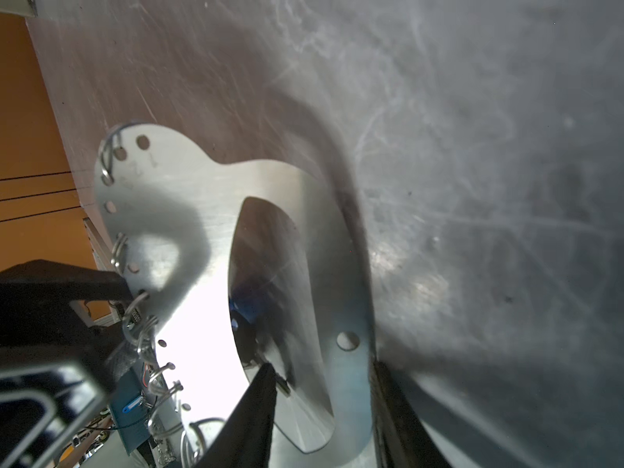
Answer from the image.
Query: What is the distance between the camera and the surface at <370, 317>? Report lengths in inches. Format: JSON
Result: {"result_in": 4}
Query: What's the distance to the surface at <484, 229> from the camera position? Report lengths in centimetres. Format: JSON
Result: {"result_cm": 6}
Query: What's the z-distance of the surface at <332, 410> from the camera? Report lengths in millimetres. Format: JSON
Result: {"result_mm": 117}
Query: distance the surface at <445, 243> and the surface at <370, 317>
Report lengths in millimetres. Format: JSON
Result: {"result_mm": 38}
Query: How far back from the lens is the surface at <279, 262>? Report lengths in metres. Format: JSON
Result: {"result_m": 0.12}
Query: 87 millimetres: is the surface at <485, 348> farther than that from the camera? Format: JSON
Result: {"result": false}
